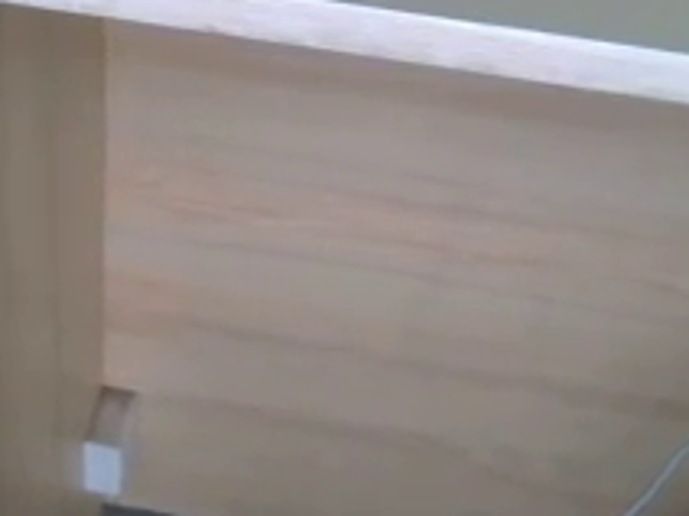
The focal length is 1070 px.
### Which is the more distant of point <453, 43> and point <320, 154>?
Point <320, 154>.

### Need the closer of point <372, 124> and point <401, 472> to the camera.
Going with point <372, 124>.

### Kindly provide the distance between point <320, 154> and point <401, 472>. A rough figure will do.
0.44 meters

